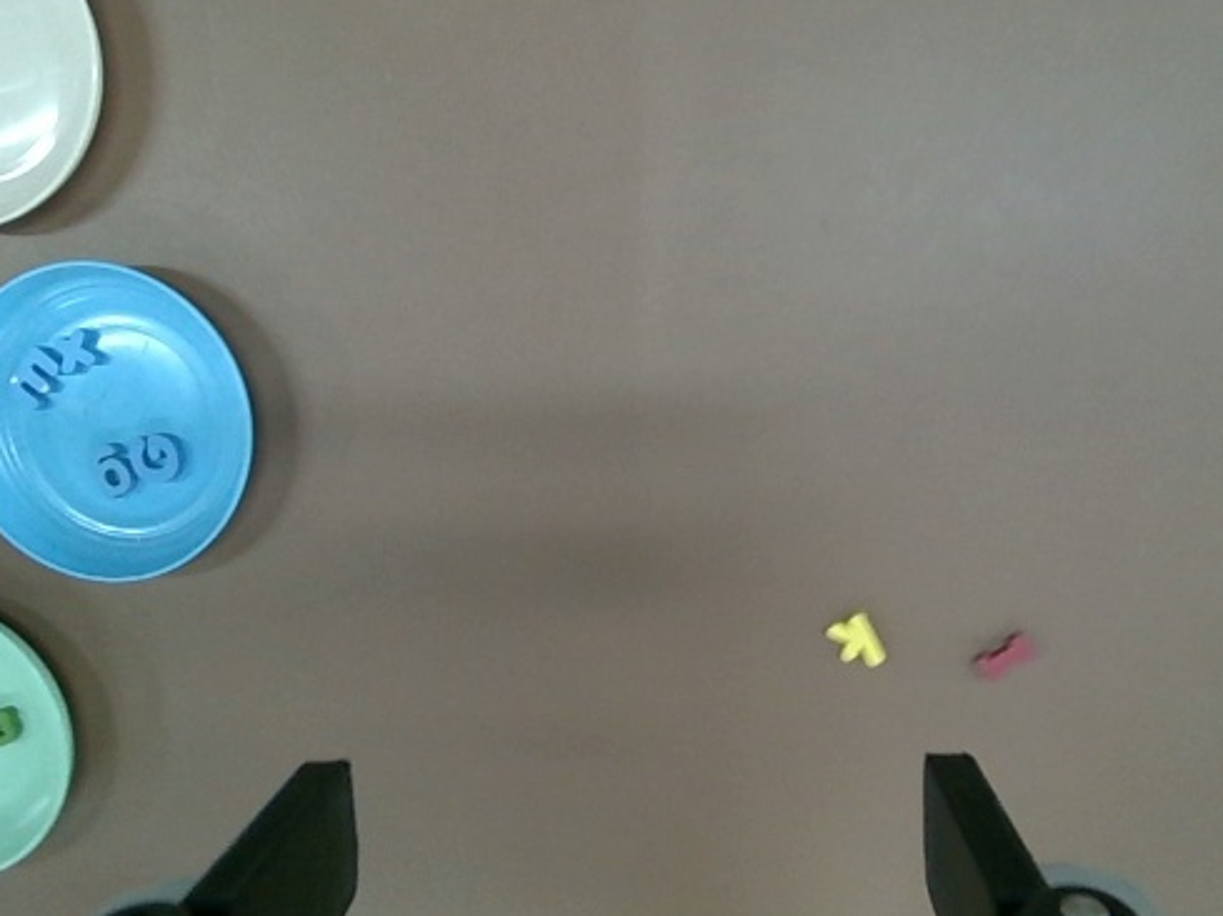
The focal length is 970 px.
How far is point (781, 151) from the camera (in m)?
0.549
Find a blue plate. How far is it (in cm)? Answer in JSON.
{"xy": [101, 416], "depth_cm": 60.6}
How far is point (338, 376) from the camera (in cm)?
59.3
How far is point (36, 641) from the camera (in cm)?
63.9
